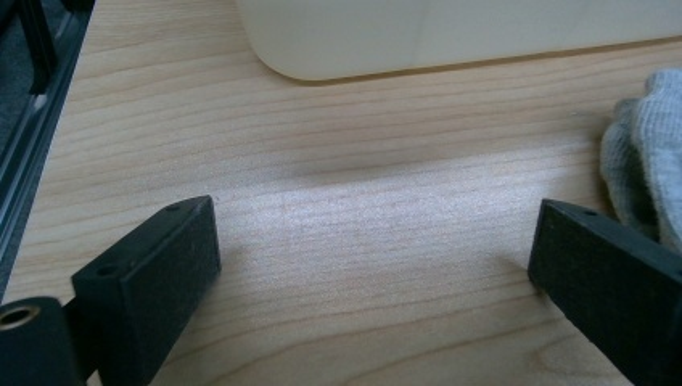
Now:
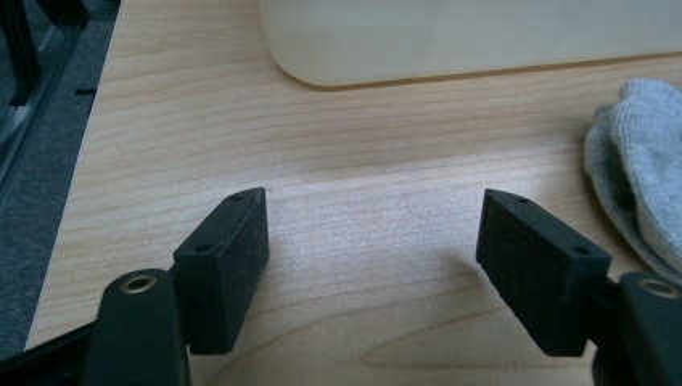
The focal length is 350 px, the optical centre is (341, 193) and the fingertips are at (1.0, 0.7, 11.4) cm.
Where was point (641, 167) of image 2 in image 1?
[665, 178]
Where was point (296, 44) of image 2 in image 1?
[273, 35]
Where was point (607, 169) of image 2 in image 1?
[625, 176]
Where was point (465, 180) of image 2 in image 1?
[462, 187]
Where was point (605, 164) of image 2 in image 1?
[624, 170]
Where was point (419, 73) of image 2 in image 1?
[414, 63]
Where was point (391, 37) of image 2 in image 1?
[379, 25]
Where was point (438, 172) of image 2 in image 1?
[431, 178]
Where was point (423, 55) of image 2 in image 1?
[418, 43]
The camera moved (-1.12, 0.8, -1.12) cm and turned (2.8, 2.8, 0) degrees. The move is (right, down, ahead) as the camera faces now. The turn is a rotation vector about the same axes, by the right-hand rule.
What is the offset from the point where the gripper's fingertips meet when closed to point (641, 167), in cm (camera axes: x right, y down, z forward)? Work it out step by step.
Same point in image 1: (665, 178)
Lens distortion: small
Without the rotation = (665, 178) rotated by (-2.8, -2.8, 0) degrees = (634, 195)
Disparity in y = 195 - 167 = 28 px
Pixels from centre = 195 - 193 = 2 px
Depth = (focal length * move down - pixels from centre * move ahead) / disparity = (350 * 0.8 - 2 * (-1.12)) / 28 = (280 - (-2.24)) / 28 = 282.24 / 28 = 10.1 cm
Right of the camera = (x - centre x) * depth / focal length = (641 - 341) * 10.1 / 350 = 8.7 cm
Down from the camera = (y - centre y) * depth / focal length = (167 - 193) * 10.1 / 350 = -0.8 cm
Offset = (right, down, depth) - fingertips = (8.7, -0.8, 10.1) - (1.0, 0.7, 11.4) = (7.7, -1.5, -1.3) cm
Between the fingers? no
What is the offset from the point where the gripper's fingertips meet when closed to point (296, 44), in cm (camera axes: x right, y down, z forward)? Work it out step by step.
Same point in image 1: (273, 35)
Lens distortion: small
Without the rotation = (273, 35) rotated by (-2.8, -2.8, 0) degrees = (257, 54)
Disparity in x = 257 - 296 = -39 px
Pixels from centre = 257 - 341 = -84 px
Depth = (focal length * move right - pixels from centre * move ahead) / disparity = (350 * (-1.12) - (-84) * (-1.12)) / (-39) = (-392 - 94.08) / (-39) = -486.08 / (-39) = 12.5 cm
Right of the camera = (x - centre x) * depth / focal length = (296 - 341) * 12.5 / 350 = -1.6 cm
Down from the camera = (y - centre y) * depth / focal length = (44 - 193) * 12.5 / 350 = -5.3 cm
Offset = (right, down, depth) - fingertips = (-1.6, -5.3, 12.5) - (1.0, 0.7, 11.4) = (-2.6, -6.0, 1.1) cm
Between the fingers? no
